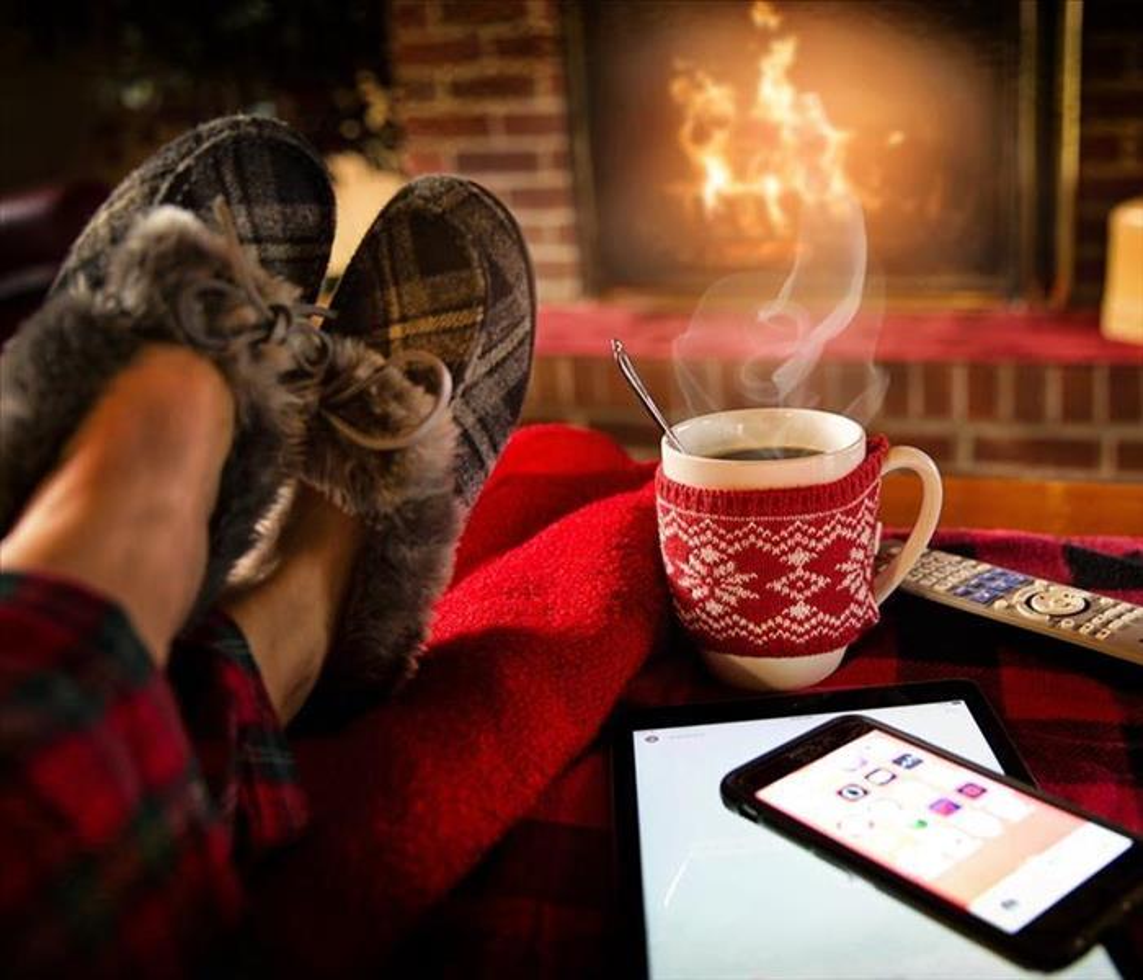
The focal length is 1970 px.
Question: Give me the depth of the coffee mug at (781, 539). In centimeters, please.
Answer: 81.0

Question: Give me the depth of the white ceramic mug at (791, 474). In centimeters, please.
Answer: 80.5

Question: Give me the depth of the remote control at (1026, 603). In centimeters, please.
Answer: 88.2

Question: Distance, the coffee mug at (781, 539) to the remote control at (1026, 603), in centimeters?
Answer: 14.1

